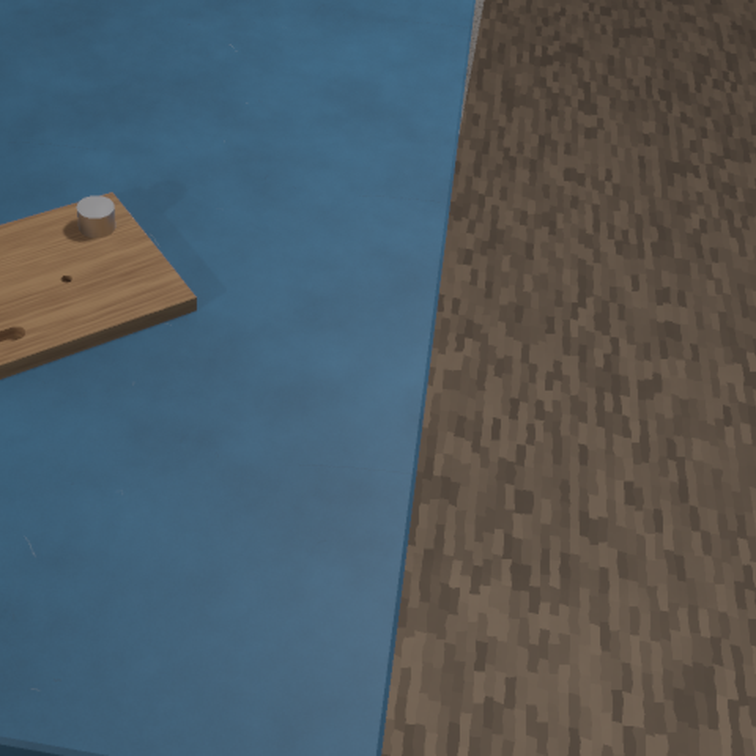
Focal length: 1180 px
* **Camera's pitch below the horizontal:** 45°
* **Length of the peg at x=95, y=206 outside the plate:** 0.013 metres
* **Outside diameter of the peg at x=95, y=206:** 0.019 metres
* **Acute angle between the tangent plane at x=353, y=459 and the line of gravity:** 90°
